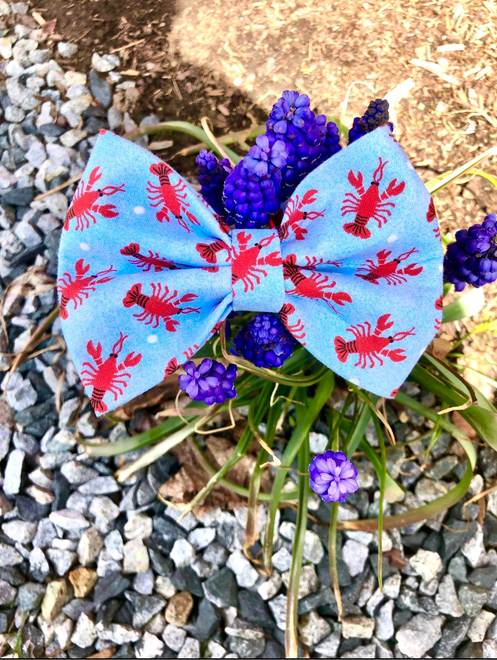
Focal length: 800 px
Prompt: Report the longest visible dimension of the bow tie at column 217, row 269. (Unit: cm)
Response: 12 cm.

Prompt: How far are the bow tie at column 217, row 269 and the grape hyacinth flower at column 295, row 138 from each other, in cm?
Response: 5 cm.

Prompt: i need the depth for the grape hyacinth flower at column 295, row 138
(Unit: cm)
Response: 25 cm.

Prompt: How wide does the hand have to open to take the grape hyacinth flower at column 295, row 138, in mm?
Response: 17 mm.

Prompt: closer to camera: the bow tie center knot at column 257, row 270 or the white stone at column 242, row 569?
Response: The bow tie center knot.

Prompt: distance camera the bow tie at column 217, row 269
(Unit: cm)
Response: 24 cm.

